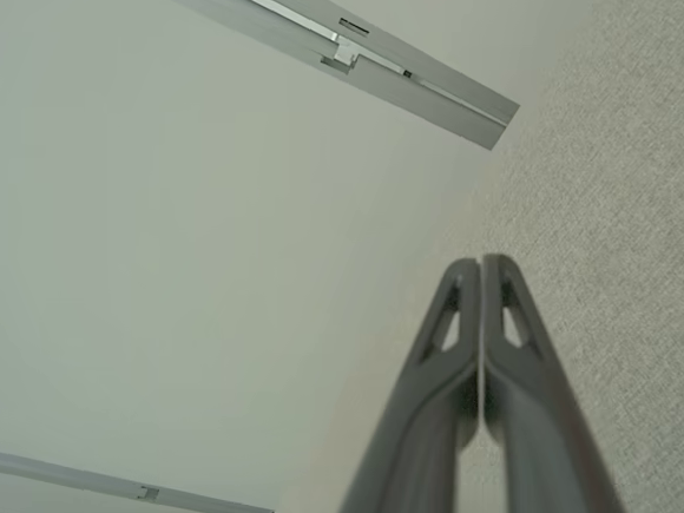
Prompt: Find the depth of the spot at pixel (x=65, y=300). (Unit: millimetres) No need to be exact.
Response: 995 mm

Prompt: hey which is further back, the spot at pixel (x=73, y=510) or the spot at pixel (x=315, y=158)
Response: The spot at pixel (x=73, y=510)

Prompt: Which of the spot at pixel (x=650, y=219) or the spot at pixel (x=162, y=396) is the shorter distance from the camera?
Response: The spot at pixel (x=650, y=219)

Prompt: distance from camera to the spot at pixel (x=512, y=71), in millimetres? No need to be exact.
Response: 697 mm

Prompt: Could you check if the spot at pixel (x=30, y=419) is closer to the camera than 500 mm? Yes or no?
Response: No

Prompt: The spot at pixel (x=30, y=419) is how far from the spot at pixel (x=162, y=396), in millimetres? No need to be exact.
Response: 246 mm

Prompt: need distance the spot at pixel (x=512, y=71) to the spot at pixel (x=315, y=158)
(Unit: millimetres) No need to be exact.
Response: 285 mm

